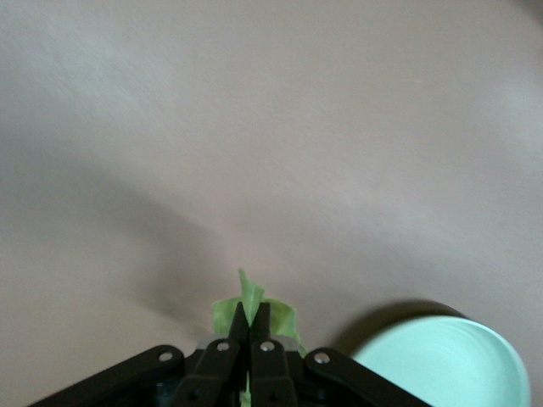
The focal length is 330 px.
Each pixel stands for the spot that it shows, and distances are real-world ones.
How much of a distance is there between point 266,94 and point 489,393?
36.2cm

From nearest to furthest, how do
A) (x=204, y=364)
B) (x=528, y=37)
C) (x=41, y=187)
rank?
(x=204, y=364)
(x=41, y=187)
(x=528, y=37)

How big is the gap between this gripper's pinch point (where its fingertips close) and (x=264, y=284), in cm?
12.8

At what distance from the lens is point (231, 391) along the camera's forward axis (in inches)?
4.16

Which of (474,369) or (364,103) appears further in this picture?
(474,369)

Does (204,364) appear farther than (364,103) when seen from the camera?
No

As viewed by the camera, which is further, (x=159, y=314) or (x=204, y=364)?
(x=159, y=314)

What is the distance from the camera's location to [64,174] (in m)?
0.258

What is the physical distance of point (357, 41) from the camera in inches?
10.57

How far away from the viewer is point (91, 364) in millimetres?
283

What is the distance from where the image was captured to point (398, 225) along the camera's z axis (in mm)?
298

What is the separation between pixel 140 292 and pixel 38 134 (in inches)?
5.85

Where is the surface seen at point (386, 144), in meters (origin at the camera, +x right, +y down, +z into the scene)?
(0.097, -0.054, 0.285)

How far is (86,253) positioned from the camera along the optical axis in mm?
269

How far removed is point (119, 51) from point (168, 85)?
0.043 metres

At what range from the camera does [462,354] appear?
1.052ft

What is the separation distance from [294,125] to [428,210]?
14.5 cm

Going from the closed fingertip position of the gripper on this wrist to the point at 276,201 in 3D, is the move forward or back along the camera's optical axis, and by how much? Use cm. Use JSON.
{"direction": "forward", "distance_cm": 11.7}

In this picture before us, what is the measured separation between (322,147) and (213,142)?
91 mm

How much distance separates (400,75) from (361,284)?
187 millimetres

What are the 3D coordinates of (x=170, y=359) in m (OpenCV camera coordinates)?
(-0.034, 0.050, 0.108)

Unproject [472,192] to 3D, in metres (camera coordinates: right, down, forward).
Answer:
(0.183, -0.014, 0.301)

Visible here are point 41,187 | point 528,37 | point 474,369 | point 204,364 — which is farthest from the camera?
point 474,369

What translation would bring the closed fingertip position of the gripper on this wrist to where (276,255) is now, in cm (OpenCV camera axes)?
(1.2, -2.0, 12.5)

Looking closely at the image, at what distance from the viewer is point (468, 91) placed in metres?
0.286

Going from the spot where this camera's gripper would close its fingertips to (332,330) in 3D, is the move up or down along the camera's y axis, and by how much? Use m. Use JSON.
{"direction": "down", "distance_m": 0.053}

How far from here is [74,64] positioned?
0.810ft
